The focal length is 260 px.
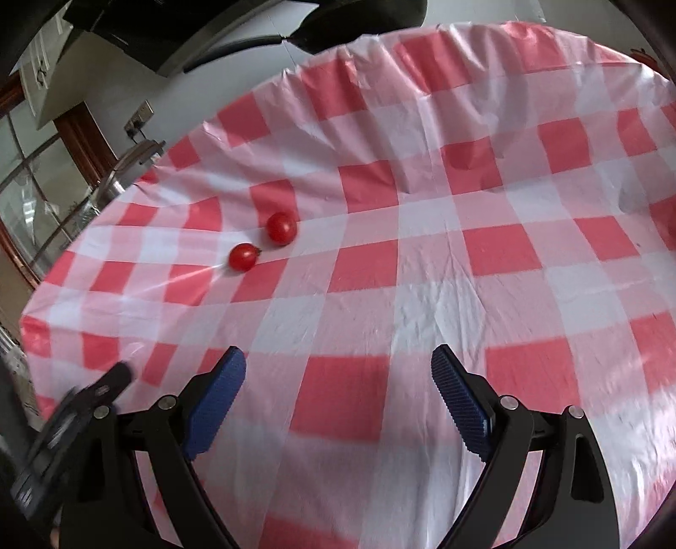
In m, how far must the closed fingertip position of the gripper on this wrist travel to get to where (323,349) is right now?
0.047

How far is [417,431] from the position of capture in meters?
0.113

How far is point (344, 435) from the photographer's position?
126 millimetres

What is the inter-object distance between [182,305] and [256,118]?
234mm

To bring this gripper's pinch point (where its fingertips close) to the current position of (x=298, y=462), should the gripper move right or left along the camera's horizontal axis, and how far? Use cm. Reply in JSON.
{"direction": "left", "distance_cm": 2.5}

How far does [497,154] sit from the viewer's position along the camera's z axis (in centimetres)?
20.2

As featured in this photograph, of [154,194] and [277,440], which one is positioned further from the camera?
[154,194]

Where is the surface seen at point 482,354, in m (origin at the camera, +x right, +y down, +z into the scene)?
(0.082, 0.042, 0.128)

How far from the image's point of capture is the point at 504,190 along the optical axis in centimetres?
21.0

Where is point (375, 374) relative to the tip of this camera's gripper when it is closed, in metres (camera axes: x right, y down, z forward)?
(0.021, 0.020, 0.018)

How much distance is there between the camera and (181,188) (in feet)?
1.017

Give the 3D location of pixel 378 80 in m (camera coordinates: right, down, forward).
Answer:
(0.034, -0.170, 0.173)

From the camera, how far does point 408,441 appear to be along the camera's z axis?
4.39 inches

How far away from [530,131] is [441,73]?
10.2 centimetres

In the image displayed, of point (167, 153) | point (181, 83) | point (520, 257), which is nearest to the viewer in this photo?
point (520, 257)

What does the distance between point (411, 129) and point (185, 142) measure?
270mm

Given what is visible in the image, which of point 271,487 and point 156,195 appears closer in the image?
point 271,487

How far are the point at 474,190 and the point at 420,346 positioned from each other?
6.97 inches

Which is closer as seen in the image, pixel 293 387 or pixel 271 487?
pixel 271 487

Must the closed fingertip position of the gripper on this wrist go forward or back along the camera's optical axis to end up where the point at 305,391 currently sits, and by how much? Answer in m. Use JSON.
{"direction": "forward", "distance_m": 0.025}

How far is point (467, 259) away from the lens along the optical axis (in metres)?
0.179

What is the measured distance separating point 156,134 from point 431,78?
122.3 centimetres

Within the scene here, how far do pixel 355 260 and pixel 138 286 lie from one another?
0.843ft

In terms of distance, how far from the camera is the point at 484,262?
17.0cm

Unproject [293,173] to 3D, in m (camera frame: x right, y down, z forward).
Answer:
(-0.051, -0.118, 0.268)

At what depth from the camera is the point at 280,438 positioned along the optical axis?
13.6 centimetres

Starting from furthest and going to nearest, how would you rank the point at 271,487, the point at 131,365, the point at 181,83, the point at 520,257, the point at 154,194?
the point at 181,83, the point at 154,194, the point at 131,365, the point at 520,257, the point at 271,487
